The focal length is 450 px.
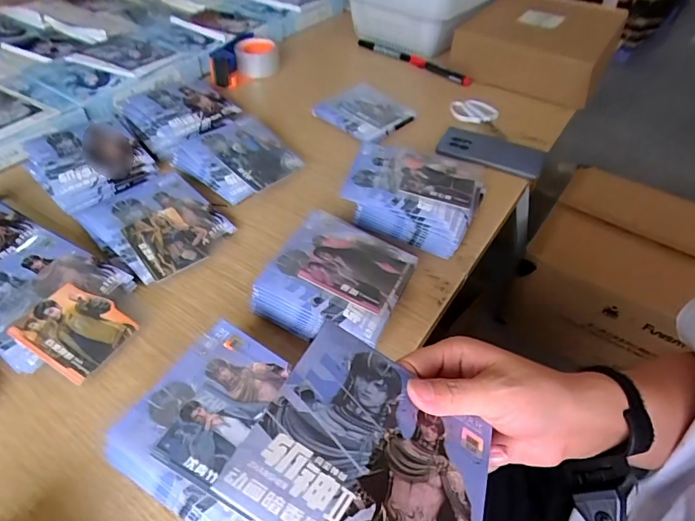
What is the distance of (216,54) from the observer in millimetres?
844

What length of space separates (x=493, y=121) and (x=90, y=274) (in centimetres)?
65.1

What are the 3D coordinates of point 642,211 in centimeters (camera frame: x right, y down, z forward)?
(88.4, -14.6, 134.7)

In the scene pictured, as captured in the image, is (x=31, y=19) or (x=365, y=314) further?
(x=31, y=19)

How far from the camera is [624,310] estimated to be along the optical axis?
3.622ft

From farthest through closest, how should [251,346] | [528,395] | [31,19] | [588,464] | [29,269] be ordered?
[31,19] → [29,269] → [251,346] → [588,464] → [528,395]

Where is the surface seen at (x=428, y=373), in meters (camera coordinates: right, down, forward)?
(0.055, 0.077, 0.308)

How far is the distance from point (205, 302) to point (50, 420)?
178mm

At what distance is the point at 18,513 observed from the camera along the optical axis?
35.8 cm

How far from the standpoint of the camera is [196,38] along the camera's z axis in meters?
0.958

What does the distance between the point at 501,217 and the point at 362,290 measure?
267mm

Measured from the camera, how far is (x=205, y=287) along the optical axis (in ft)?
1.722

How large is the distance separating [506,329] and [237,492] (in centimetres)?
132.4

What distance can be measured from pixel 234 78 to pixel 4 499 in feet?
2.515

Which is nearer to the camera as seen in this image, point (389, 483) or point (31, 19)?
point (389, 483)

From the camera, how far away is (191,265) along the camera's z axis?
1.751 feet

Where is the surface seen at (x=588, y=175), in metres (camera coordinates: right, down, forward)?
(0.709, -0.250, 1.324)

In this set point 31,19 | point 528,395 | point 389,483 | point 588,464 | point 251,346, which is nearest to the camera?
point 389,483

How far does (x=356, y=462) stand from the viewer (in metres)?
0.232

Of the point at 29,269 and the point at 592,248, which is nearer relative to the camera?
the point at 29,269

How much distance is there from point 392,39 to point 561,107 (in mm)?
419

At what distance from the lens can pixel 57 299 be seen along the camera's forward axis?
0.470 m

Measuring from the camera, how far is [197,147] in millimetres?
670
